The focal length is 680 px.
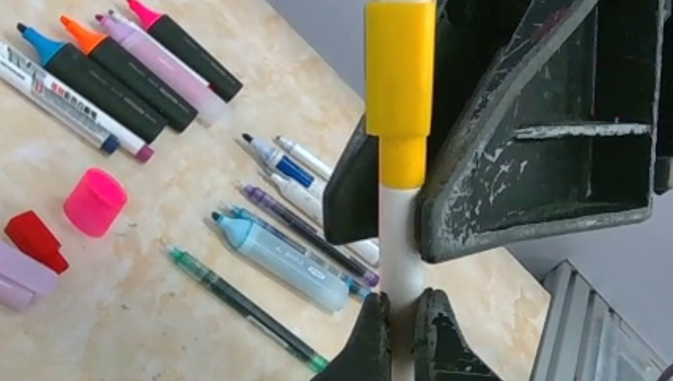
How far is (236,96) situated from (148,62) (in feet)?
0.249

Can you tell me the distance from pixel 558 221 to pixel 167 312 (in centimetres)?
27.1

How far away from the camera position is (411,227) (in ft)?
0.434

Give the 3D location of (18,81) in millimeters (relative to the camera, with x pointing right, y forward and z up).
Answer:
(-177, 404, 61)

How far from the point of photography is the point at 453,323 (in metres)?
0.122

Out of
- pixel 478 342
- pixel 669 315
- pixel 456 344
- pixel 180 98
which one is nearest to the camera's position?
pixel 456 344

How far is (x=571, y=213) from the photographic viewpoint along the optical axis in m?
0.165

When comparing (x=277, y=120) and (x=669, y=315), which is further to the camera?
(x=669, y=315)

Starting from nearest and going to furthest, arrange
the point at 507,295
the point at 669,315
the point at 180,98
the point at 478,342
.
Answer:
the point at 180,98
the point at 478,342
the point at 507,295
the point at 669,315

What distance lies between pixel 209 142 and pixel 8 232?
0.161 m

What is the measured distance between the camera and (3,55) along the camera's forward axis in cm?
40.8

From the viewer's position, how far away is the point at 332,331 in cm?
44.6

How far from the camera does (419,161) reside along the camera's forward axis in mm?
129

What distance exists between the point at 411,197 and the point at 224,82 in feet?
1.309

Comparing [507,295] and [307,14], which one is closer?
[507,295]

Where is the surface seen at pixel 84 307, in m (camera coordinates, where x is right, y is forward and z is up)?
(-0.125, 0.353, -0.059)

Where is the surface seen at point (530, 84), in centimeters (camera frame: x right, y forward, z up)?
(4.4, 15.2, 2.4)

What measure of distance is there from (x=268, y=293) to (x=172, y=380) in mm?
91

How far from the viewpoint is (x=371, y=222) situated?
15.1cm

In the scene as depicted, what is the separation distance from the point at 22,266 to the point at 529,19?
26.8cm

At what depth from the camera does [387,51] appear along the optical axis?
0.121 m

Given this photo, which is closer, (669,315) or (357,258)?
(357,258)

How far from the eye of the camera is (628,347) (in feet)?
2.203
